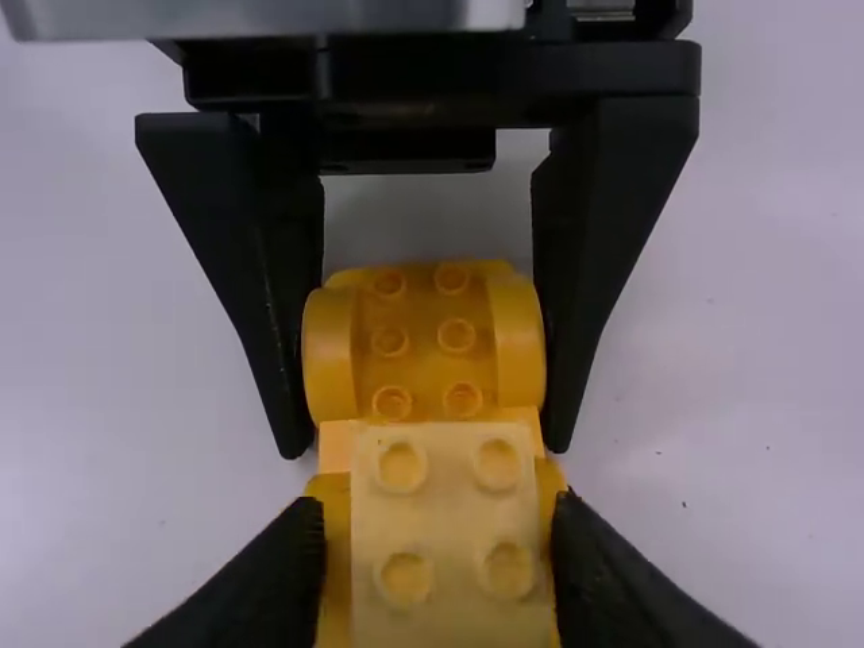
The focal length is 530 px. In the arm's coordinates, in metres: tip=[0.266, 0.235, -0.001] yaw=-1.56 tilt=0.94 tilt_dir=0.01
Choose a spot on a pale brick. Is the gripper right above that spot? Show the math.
Pale brick: pixel (452, 519)
Where the gripper would land: (437, 524)
Gap right in the image ≈ 0.002 m
Gap up in the image ≈ -0.001 m
Image right, in the arm's axes = (cos(yaw), sin(yaw)) = (cos(-1.56), sin(-1.56)) = (0.011, -1.000)
Image up, in the arm's axes = (-sin(yaw), cos(yaw)) = (1.000, 0.011)
Move = gap right × image right + gap up × image up = 0.002 × (0.011, -1.000) + (-0.001) × (1.000, 0.011) = (-0.001, -0.002) m
Goal = tip + move = (0.266, 0.235) + (-0.001, -0.002) = (0.265, 0.233) m
Distance to move = √((-0.001)² + (-0.002)²) = 0.002 m
Lined up (within 0.02 m)? 0.002 < 0.02, so yes
